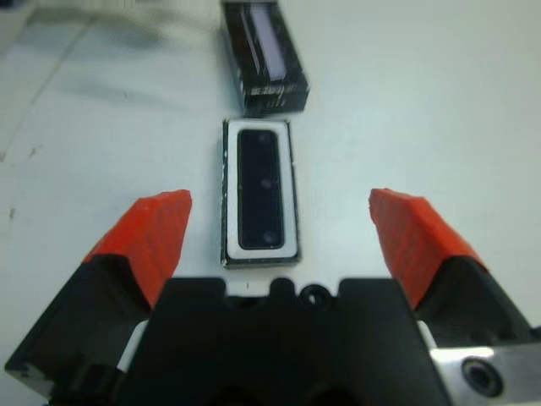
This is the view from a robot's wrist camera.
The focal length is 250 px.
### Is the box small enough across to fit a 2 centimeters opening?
No.

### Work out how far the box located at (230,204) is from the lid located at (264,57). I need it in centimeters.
Approximately 12.5 centimeters.

